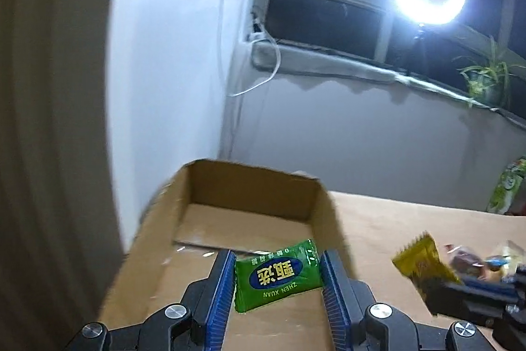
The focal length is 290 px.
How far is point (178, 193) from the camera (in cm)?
30.5
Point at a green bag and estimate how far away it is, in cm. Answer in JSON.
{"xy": [509, 184], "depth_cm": 89.4}
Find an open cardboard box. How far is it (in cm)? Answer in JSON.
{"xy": [321, 209], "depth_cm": 32.4}
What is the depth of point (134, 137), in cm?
19.5
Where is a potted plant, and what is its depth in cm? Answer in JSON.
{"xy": [486, 75], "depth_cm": 71.4}
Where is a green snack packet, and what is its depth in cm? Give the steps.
Location: (278, 277)
Opposite edges: (268, 253), (281, 299)
Size in the image = sqrt((281 - 268)^2 + (299 - 253)^2) = 48 px
True size: about 2.0 cm
Distance from the camera = focal length * true size / size in the image = 290 * 2.0 / 48 = 12.1 cm
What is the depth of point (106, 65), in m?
0.12
